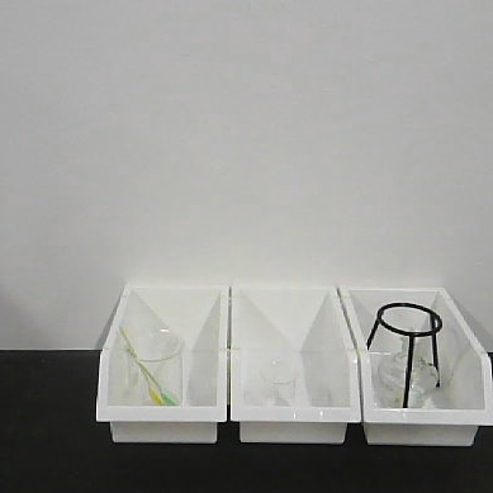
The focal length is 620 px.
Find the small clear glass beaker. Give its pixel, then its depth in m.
(276, 384), 0.867 m
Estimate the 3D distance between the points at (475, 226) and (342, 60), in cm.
30.5
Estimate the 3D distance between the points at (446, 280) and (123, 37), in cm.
56.2
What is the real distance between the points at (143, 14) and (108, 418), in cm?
49.5
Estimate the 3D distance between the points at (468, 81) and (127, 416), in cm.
60.2
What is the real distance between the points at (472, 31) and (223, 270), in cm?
45.2
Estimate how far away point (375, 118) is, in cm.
81.8
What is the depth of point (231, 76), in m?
0.800
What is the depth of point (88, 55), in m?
0.792
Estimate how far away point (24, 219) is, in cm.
88.2
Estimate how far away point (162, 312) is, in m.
0.927
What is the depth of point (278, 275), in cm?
91.3
